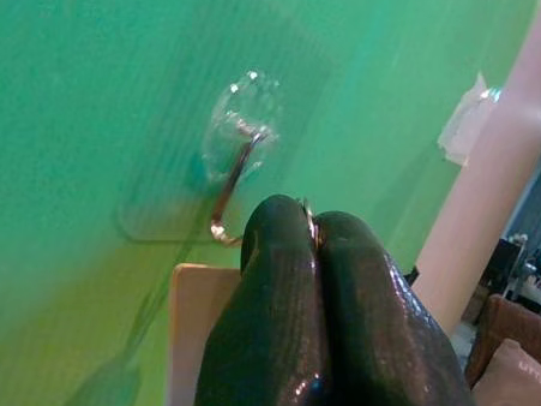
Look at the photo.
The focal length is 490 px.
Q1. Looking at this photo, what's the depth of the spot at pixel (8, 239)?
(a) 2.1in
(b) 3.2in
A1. (b) 3.2in

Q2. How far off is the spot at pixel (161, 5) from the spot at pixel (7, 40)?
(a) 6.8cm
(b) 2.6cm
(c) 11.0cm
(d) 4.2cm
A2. (b) 2.6cm

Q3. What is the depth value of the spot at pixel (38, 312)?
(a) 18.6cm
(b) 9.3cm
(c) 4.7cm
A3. (b) 9.3cm

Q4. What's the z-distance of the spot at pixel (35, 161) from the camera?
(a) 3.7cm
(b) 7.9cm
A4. (b) 7.9cm

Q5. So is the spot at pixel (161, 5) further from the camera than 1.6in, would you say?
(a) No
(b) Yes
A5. (b) Yes

